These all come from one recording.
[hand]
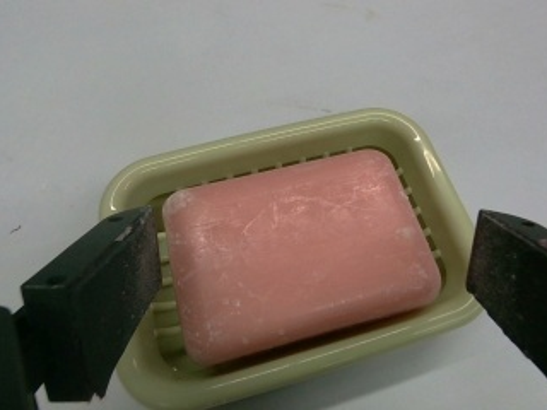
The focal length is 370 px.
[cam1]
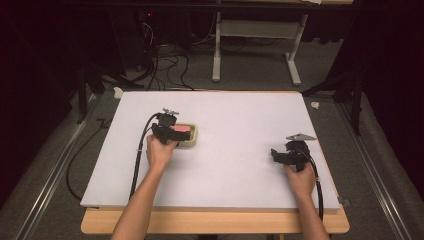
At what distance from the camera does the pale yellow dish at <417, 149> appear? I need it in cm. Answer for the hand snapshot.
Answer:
It's roughly 13.8 cm from the lens.
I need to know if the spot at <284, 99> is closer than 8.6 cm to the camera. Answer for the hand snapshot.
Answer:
No.
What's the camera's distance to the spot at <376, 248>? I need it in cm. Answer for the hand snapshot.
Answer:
It's 10.8 cm away.
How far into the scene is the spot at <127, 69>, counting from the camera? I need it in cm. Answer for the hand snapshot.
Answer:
19.1 cm.
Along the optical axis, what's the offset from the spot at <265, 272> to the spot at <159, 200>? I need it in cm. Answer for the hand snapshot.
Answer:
The spot at <159, 200> is 3.5 cm farther back.
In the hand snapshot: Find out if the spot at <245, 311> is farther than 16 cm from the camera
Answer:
No.
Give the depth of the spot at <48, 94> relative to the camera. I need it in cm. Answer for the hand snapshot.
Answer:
I'd say 18.4 cm.
